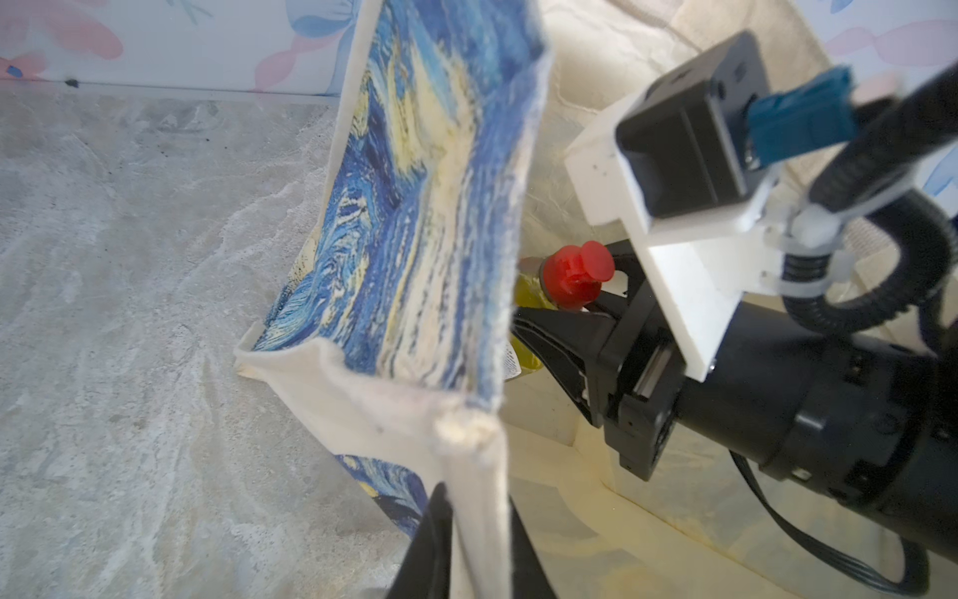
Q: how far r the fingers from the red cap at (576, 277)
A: ~11.3 centimetres
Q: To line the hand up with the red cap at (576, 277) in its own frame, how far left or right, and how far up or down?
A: 5.4 centimetres right, 2.2 centimetres up
